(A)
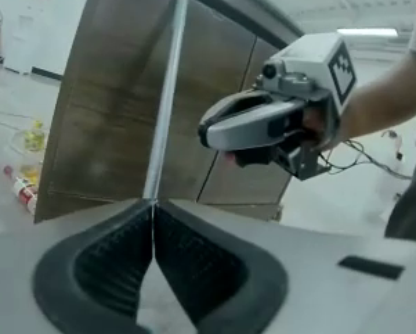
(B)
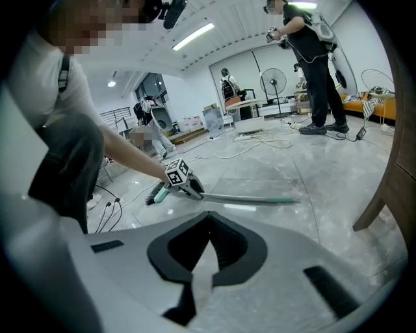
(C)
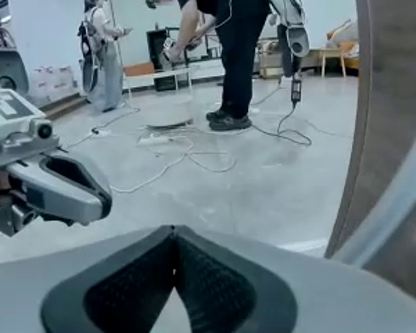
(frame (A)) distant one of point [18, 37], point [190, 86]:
point [18, 37]
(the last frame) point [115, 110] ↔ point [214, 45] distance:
93.9 inches
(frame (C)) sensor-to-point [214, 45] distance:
142.4 inches
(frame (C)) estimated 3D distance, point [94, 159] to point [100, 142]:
13.2 inches
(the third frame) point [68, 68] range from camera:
132.2 inches
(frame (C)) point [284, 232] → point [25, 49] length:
223.6 inches
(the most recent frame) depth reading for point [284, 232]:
27.0 inches
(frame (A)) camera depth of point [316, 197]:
73.3 inches
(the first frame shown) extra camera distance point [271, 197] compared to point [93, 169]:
15.1 inches
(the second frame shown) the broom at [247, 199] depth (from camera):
13.7 inches
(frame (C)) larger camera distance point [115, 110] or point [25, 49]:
point [25, 49]
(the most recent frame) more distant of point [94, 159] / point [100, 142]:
point [100, 142]
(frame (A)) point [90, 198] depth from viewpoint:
16.1 inches
